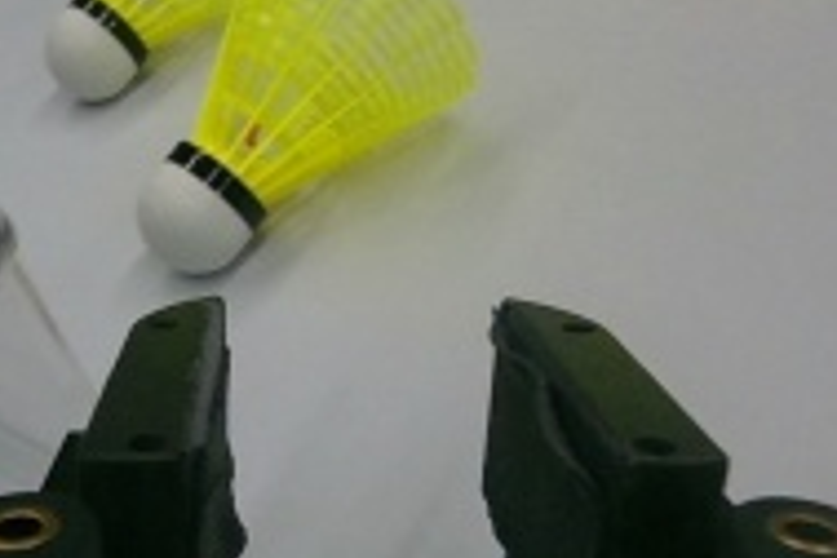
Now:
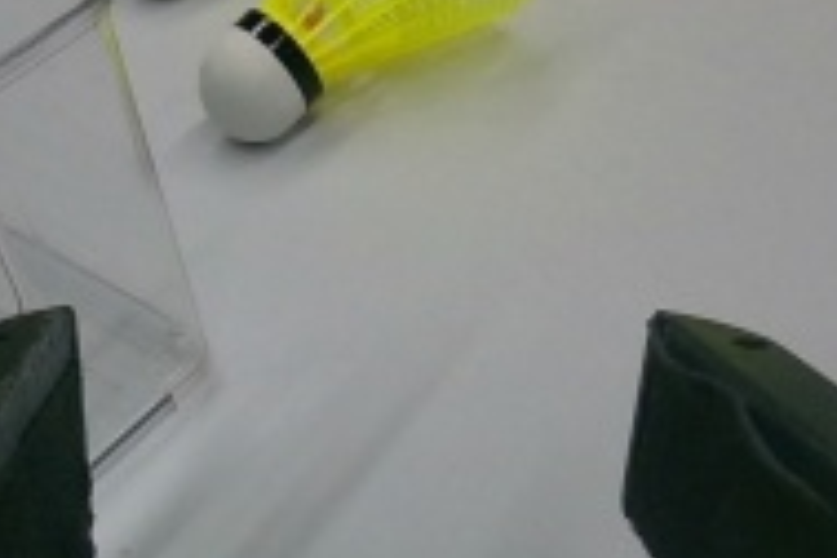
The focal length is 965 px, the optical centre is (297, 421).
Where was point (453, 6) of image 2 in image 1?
[393, 109]
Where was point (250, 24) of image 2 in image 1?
[182, 157]
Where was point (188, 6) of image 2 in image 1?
[123, 112]
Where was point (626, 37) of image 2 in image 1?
[574, 118]
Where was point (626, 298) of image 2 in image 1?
hidden
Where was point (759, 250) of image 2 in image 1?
[727, 362]
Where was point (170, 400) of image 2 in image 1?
out of view
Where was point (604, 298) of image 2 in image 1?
hidden
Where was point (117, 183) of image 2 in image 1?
[50, 412]
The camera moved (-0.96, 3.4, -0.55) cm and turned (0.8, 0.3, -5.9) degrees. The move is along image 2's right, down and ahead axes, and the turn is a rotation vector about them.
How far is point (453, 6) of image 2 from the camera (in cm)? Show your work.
Match in image 1: (393, 109)
Lens distortion: small
With the camera's turn undone = (393, 109) rotated by (-0.8, -0.3, 5.9) degrees = (418, 135)
Disparity in y = 135 - 6 = 129 px
Pixels from centre = 135 - 421 = -286 px
Depth = (focal length * move down - pixels from centre * move ahead) / disparity = (965 * 3.4 - (-286) * (-0.55)) / 129 = (3281 - 157.3) / 129 = 3123.7 / 129 = 24.2 cm
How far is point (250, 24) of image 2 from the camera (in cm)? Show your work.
Match in image 1: (182, 157)
Lens distortion: small
With the camera's turn undone = (182, 157) rotated by (-0.8, -0.3, 5.9) degrees = (204, 161)
Disparity in y = 161 - 24 = 137 px
Pixels from centre = 161 - 421 = -260 px
Depth = (focal length * move down - pixels from centre * move ahead) / disparity = (965 * 3.4 - (-260) * (-0.55)) / 137 = (3281 - 143) / 137 = 3138 / 137 = 22.9 cm
